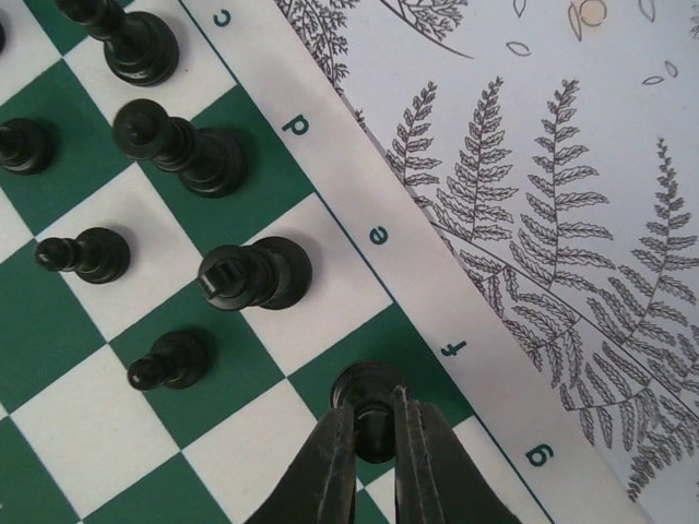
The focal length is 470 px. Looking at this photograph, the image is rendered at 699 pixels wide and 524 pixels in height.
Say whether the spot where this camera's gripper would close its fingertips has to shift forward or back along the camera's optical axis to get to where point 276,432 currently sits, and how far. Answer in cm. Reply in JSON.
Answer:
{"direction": "forward", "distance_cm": 3.6}

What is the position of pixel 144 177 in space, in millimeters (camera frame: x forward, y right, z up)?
(135, -58, 24)

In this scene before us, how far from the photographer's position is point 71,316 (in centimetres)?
13.7

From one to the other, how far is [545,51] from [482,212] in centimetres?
4.7

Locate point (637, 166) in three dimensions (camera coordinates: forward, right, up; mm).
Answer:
(121, 77, 26)

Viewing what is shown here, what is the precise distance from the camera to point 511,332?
0.125m

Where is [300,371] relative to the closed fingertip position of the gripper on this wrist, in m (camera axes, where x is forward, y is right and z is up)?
(0.035, -0.020, 0.005)

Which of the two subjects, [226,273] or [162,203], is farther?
[162,203]

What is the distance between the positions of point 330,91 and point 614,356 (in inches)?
4.15

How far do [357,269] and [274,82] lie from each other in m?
0.056

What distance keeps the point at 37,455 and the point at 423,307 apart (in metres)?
0.119

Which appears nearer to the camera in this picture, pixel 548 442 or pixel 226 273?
pixel 226 273

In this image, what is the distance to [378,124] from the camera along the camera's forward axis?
0.129 meters

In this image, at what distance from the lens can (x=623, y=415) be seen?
0.121 m

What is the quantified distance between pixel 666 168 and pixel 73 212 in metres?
0.165

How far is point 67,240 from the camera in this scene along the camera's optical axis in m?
0.118

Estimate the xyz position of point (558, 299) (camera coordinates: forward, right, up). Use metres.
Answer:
(0.123, 0.057, -0.010)

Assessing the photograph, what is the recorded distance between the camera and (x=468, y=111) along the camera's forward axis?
126mm

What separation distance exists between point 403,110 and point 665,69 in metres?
0.071

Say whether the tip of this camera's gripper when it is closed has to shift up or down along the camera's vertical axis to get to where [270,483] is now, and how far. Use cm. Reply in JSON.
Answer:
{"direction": "down", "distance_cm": 2.7}

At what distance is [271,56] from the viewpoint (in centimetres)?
13.1

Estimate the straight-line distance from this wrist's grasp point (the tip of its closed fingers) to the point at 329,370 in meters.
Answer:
0.037

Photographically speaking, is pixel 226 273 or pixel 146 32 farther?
pixel 146 32

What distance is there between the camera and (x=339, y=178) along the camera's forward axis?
12.9 cm

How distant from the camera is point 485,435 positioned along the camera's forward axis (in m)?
0.124
